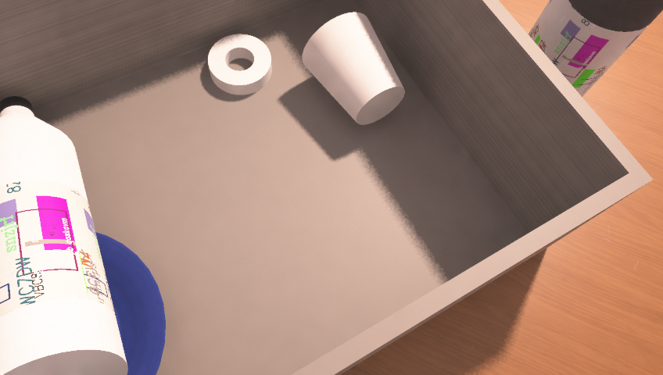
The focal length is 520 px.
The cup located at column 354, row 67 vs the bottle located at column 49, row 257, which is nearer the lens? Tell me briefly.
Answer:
It's the bottle.
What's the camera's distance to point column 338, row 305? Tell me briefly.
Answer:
It's 494mm away.
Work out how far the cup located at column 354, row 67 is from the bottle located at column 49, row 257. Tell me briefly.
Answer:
Best guess: 317mm.
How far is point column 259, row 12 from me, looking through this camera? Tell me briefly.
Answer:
The camera is 601mm from point column 259, row 12.
